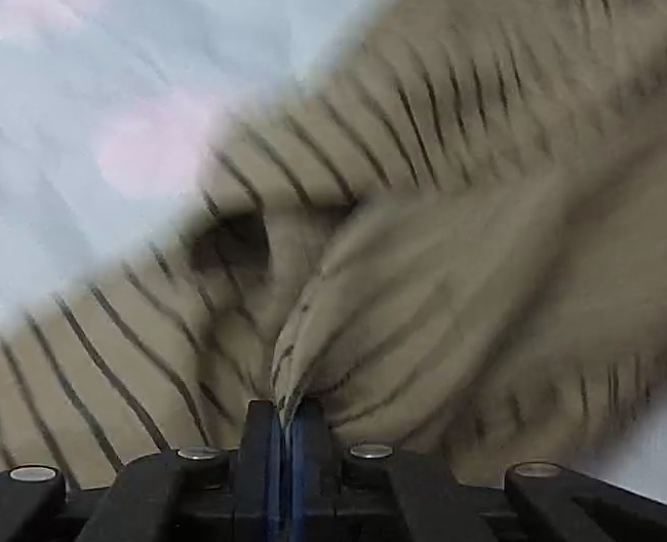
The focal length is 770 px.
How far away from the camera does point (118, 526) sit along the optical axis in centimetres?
8.0

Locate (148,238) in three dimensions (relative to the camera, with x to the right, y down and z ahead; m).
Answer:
(-0.076, -0.013, 0.307)

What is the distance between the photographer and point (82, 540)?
7.5 centimetres

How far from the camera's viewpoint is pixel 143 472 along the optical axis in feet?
0.313

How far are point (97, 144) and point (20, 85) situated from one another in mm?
71

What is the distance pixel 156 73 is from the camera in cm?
36.9

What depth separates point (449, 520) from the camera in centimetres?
8.3

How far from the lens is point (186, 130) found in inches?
13.49

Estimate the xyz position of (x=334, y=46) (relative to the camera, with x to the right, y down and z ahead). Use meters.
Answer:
(0.001, -0.114, 0.378)

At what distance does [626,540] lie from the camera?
8.2cm

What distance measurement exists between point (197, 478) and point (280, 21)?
1.095 feet

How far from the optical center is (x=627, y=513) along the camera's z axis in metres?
0.084

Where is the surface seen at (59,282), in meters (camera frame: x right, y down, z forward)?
(-0.110, 0.006, 0.294)

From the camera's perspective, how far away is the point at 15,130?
0.345m
